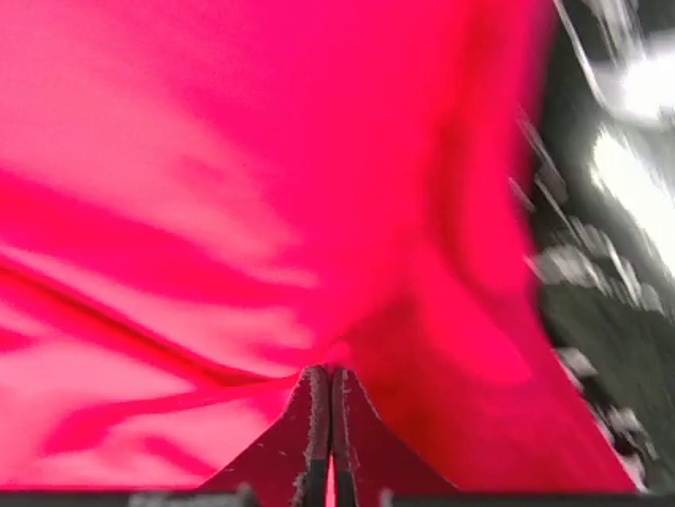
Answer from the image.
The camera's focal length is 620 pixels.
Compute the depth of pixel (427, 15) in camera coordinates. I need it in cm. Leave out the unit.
17.9

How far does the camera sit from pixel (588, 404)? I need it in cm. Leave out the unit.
19.9

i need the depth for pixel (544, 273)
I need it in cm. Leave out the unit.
19.1

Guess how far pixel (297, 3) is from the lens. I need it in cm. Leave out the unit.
18.8

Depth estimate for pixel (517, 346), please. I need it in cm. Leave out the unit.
19.6

